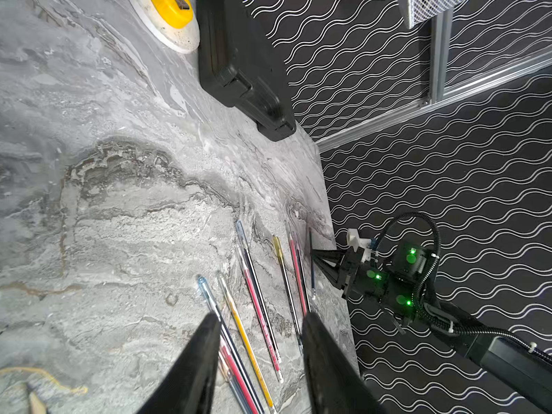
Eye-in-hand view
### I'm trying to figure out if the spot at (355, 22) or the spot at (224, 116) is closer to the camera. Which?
The spot at (224, 116)

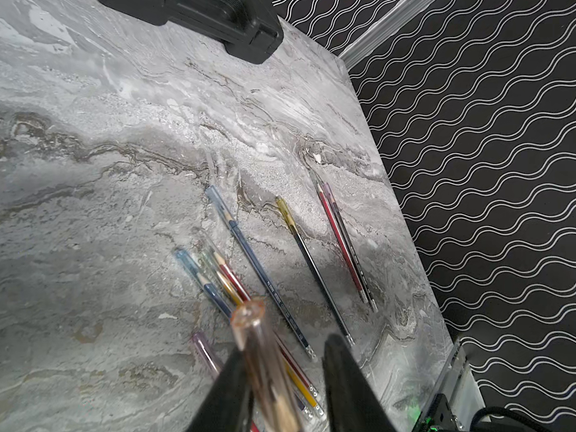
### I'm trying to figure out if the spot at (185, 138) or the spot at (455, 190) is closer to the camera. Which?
The spot at (185, 138)

